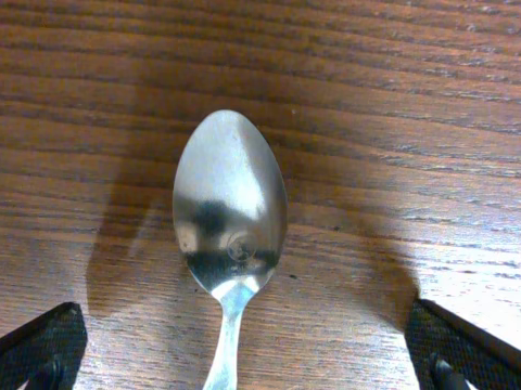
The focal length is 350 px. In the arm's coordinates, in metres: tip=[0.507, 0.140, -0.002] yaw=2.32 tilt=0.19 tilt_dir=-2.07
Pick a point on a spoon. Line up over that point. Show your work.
Spoon: at (229, 191)
Going straight down, the gripper lands at: (245, 320)
Gap right in the image: about -0.004 m
Gap up in the image: about 0.039 m
Image right, in the arm's axes = (cos(yaw), sin(yaw)) = (cos(2.32), sin(2.32)) = (-0.681, 0.732)
Image up, in the arm's axes = (-sin(yaw), cos(yaw)) = (-0.732, -0.681)
Move = gap right * image right + gap up * image up = -0.004 * (-0.681, 0.732) + 0.039 * (-0.732, -0.681) = (-0.026, -0.029) m
Target = tip + move = (0.507, 0.140) + (-0.026, -0.029) = (0.481, 0.111) m
Length of the move = sqrt((-0.026)^2 + (-0.029)^2) = 0.039 m
Lined up before the move (within 0.02 m)? 0.039 >= 0.02, so no
